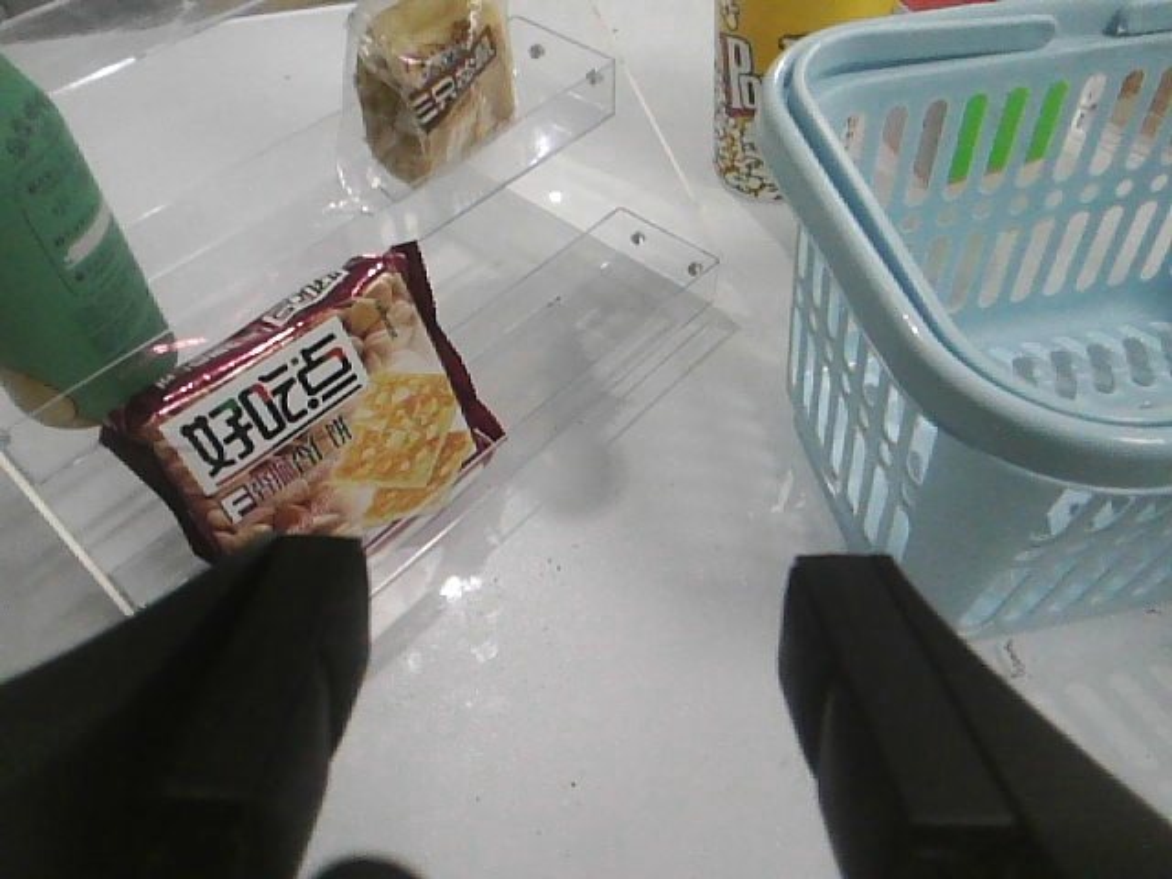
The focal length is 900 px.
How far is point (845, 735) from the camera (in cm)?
8.6
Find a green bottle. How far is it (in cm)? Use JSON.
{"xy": [83, 328], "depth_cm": 33.3}
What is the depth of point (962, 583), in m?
0.346
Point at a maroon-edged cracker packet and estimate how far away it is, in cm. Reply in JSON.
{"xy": [336, 420], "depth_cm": 38.0}
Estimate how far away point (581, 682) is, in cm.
39.1
